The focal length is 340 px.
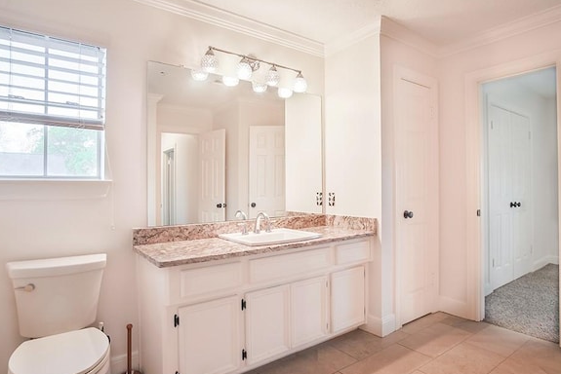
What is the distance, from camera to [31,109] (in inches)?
72.6

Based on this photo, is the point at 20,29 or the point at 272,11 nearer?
the point at 20,29

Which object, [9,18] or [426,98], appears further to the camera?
[426,98]

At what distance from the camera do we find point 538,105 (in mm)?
4277

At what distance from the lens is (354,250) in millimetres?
2478

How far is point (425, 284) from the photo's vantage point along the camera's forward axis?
9.56ft

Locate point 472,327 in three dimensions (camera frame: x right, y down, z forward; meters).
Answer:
(1.56, 1.14, 2.66)

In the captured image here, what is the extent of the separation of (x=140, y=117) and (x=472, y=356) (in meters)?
2.68

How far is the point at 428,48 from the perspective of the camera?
294 cm

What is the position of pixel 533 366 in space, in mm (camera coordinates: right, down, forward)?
(1589, 1131, 2055)

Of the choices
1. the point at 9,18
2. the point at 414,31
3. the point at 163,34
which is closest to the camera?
the point at 9,18

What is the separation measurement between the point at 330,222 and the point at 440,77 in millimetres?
1682

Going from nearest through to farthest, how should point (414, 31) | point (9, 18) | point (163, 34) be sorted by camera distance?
point (9, 18), point (163, 34), point (414, 31)

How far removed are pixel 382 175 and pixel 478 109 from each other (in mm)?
1089

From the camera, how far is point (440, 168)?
9.98 ft

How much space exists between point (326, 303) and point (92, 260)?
4.88 ft

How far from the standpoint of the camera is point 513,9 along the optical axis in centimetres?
237

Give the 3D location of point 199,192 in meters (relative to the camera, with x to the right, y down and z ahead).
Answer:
(-0.56, 0.04, 2.33)

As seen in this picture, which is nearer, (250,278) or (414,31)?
(250,278)

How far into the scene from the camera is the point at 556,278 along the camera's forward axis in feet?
12.8

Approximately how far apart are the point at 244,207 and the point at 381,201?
1.05 m

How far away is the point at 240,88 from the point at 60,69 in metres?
1.13

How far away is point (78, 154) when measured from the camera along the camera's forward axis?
6.51 feet
